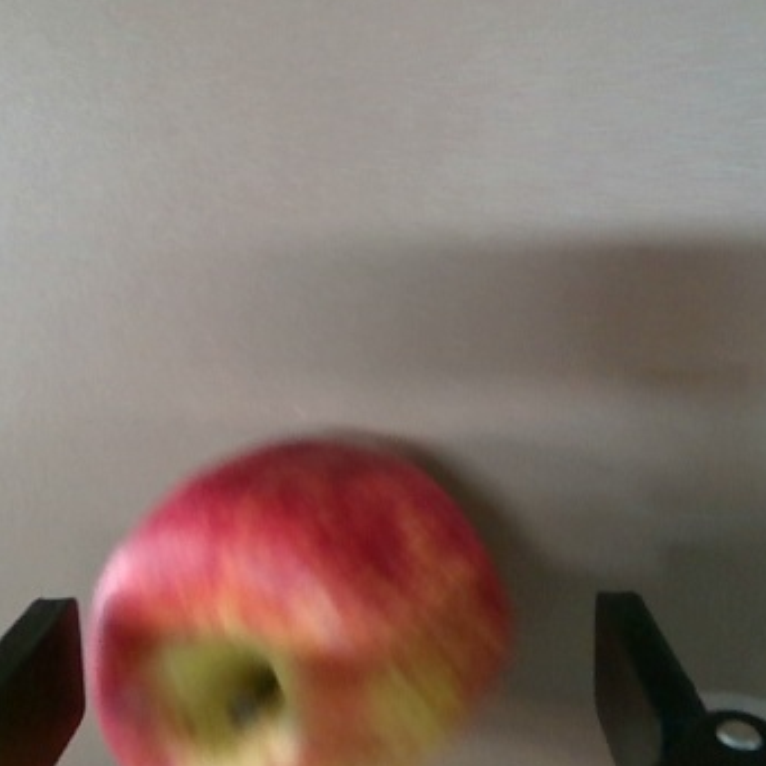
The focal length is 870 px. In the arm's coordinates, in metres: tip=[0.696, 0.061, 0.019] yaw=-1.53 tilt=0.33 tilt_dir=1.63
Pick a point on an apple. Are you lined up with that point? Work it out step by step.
Apple: at (304, 614)
Where the gripper would land: (343, 615)
Offset right in the image ≈ 0.006 m, after correcting for the viewing angle (in raw pixels, the point is left of the landing spot)
Offset up in the image ≈ 0.014 m
Image right, in the arm's axes = (cos(yaw), sin(yaw)) = (cos(-1.53), sin(-1.53)) = (0.041, -0.999)
Image up, in the arm's axes = (-sin(yaw), cos(yaw)) = (0.999, 0.041)
Move = offset right * image right + offset up * image up = 0.006 * (0.041, -0.999) + 0.014 * (0.999, 0.041) = (0.014, -0.005) m
Goal = tip + move = (0.696, 0.061) + (0.014, -0.005) = (0.710, 0.056) m
Distance to move = sqrt(0.014^2 + (-0.005)^2) = 0.015 m
Lined up (within 0.02 m)? 0.015 < 0.02, so yes
